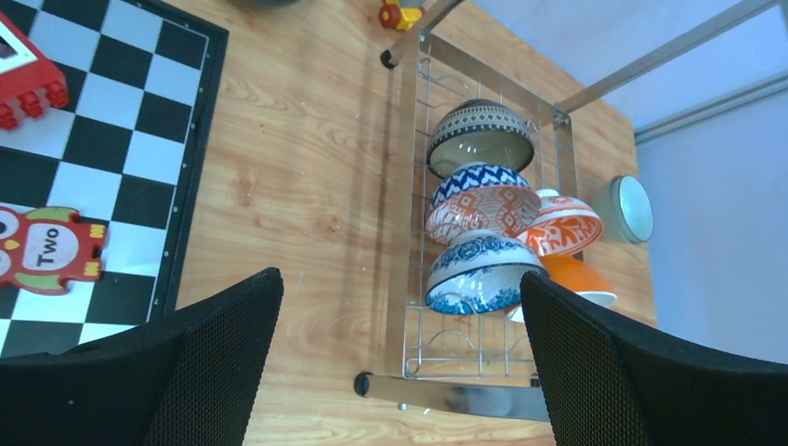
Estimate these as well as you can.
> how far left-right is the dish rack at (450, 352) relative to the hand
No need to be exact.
5 centimeters right
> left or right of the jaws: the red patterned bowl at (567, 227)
Right
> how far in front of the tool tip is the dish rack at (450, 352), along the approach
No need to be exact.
10 centimeters
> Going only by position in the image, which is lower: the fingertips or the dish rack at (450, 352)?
The dish rack at (450, 352)
